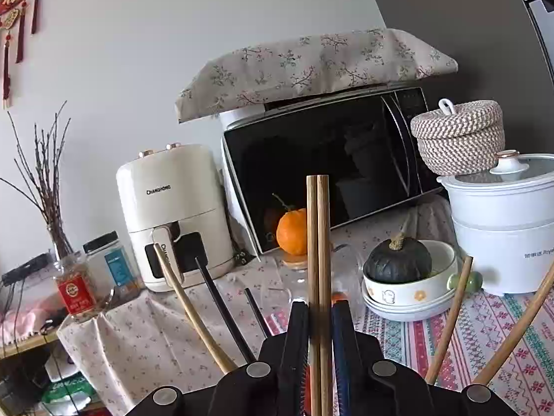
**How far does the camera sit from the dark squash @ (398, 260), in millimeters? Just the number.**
421

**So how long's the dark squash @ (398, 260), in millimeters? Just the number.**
101

